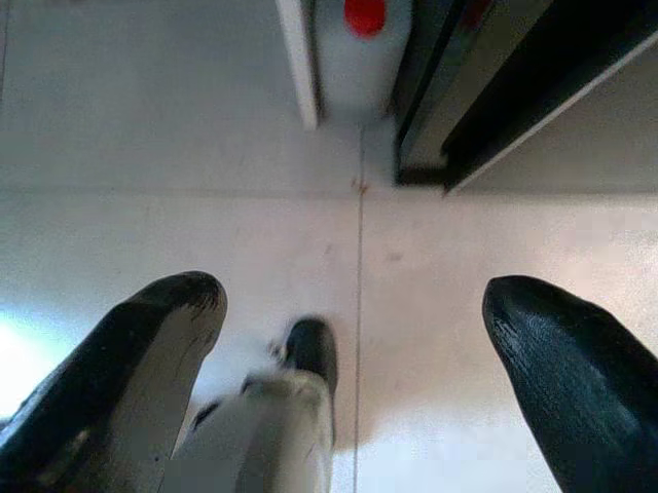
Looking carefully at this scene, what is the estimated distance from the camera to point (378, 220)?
0.63 metres

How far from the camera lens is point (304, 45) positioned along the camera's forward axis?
17.58 inches

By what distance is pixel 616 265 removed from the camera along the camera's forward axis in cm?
63.8

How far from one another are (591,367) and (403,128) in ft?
1.78

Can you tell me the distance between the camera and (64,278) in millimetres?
654

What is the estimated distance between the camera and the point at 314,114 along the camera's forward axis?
606 millimetres

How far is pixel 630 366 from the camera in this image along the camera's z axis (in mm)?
62

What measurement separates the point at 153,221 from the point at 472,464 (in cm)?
59.9

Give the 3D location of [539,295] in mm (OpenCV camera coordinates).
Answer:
(41, 10, 81)

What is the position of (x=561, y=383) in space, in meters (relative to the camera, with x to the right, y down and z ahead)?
(0.041, 0.025, 0.073)

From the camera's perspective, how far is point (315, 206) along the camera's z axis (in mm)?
632

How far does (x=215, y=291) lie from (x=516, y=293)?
0.219ft

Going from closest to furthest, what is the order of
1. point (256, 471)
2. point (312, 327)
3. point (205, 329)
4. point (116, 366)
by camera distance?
point (116, 366), point (205, 329), point (256, 471), point (312, 327)

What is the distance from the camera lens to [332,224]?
0.63 meters

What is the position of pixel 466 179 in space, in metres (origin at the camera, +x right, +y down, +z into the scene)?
(0.177, -0.081, 0.532)

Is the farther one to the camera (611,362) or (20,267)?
(20,267)

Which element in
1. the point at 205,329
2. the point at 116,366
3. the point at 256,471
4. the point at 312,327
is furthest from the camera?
the point at 312,327

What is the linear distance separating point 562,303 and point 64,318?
2.422 ft

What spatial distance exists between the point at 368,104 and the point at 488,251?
280mm

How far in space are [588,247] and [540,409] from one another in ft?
2.19

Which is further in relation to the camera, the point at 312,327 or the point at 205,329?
the point at 312,327

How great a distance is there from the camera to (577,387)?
0.07 meters
